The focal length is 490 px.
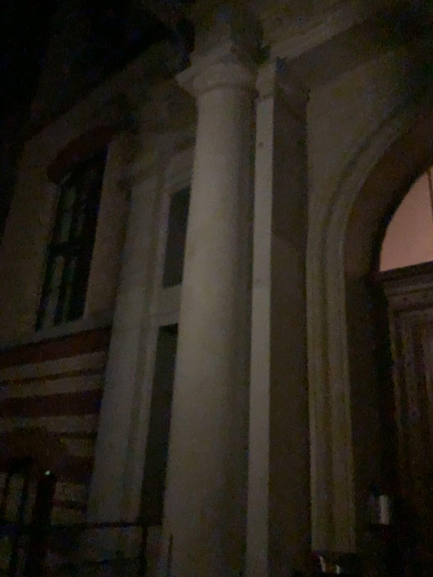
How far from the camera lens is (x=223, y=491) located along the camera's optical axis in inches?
136

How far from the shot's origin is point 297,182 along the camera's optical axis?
4.80m

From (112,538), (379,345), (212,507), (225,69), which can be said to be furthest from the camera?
(225,69)

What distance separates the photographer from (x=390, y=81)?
4480 mm

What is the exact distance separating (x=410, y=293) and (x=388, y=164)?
1.20 m

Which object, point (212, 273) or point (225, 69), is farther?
point (225, 69)

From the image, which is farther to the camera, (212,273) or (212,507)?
(212,273)

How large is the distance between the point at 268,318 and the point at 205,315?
564mm

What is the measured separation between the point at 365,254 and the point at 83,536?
3.31 metres

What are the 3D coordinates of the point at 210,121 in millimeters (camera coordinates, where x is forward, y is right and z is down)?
(4656, -56, -1536)

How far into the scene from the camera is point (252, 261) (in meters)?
4.20

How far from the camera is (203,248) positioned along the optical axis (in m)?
4.14

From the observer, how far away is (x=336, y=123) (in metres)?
4.85

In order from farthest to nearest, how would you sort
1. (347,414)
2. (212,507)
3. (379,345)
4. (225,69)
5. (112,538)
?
(225,69) → (379,345) → (347,414) → (212,507) → (112,538)

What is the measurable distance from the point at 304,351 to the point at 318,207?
54.1 inches

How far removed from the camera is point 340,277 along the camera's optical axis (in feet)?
14.3

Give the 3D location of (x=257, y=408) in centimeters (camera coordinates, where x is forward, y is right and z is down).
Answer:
(375, 32, 97)

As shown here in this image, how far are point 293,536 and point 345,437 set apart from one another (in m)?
0.84

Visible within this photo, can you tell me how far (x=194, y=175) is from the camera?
4535 mm

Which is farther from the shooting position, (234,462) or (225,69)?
(225,69)

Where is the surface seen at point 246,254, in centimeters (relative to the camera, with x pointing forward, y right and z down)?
(418, 26, -24)

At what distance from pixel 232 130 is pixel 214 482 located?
3.02 m

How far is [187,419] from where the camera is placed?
11.9 ft
